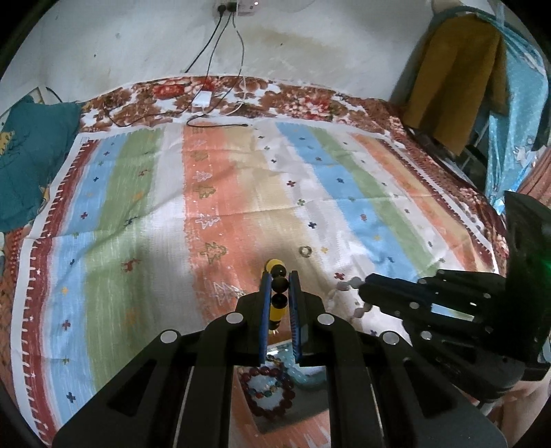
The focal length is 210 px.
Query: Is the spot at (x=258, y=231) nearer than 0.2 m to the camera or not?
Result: no
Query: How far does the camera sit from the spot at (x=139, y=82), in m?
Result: Roughly 0.612 m from the viewpoint.
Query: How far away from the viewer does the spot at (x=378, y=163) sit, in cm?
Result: Roughly 68.1 cm.
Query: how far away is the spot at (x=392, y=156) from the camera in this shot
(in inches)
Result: Close to 30.7 in.
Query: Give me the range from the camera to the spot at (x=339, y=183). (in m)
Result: Depth: 0.509 m.
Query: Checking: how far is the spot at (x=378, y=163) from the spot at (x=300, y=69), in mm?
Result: 640 mm or so.
